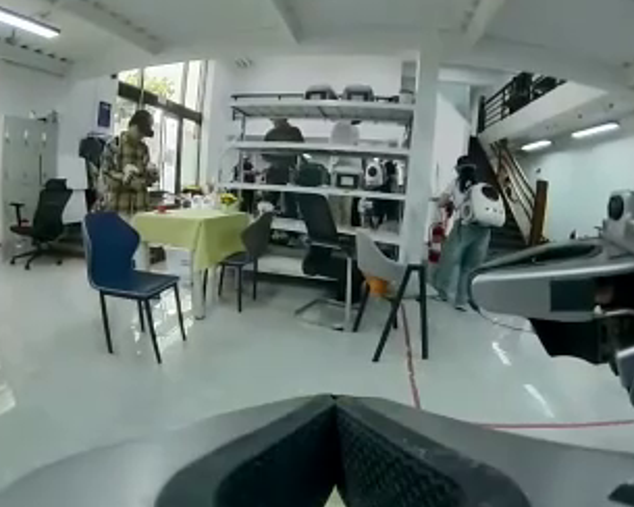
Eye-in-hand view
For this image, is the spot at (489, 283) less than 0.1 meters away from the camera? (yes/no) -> No
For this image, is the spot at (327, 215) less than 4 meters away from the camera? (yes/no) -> Yes
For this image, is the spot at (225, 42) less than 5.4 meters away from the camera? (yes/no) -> Yes
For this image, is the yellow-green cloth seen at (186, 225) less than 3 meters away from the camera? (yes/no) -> Yes
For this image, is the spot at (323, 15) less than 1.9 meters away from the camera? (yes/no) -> No
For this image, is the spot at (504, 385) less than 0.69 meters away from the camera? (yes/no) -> No
